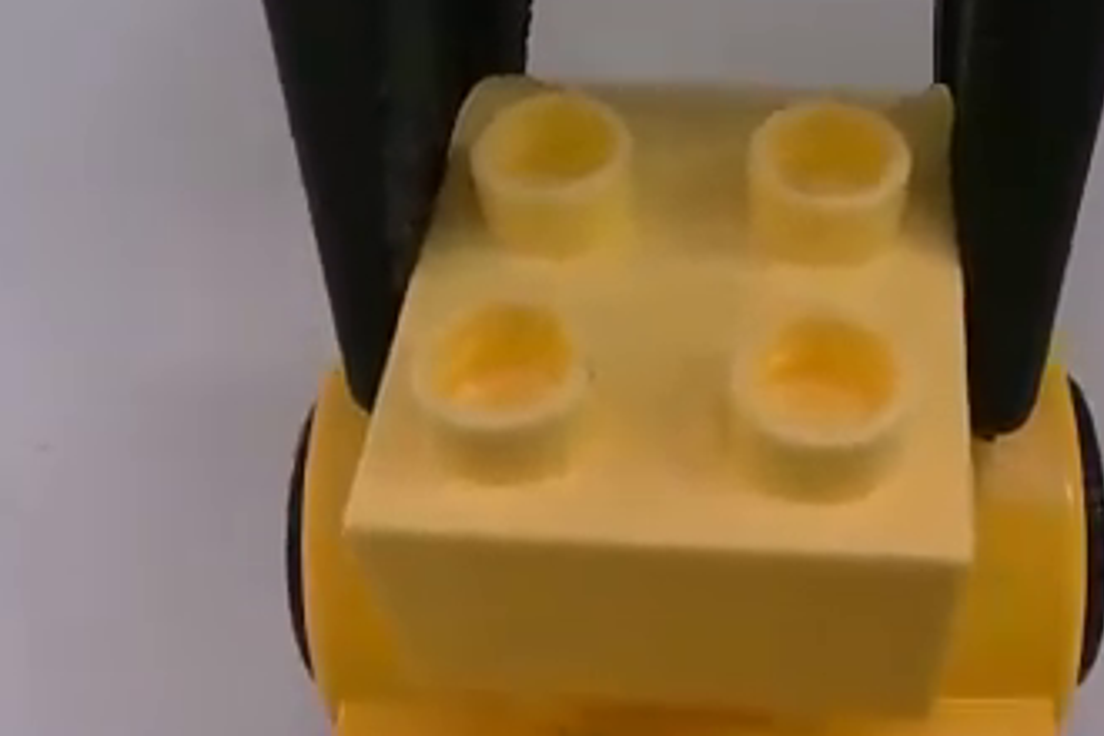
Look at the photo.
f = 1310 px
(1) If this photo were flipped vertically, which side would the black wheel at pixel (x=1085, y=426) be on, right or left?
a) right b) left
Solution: a
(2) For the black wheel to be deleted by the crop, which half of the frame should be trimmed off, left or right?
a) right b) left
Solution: a
